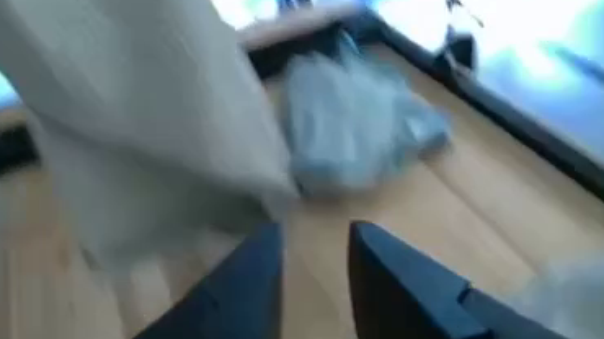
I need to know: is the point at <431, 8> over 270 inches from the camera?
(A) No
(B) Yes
A

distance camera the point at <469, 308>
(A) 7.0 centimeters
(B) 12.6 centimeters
A

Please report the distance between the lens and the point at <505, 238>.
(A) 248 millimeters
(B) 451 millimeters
B

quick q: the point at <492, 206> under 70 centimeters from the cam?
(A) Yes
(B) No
A

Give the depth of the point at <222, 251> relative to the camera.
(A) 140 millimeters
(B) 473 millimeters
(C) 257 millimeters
B

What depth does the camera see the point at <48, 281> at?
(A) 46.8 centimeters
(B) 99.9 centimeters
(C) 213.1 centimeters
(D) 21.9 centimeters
A

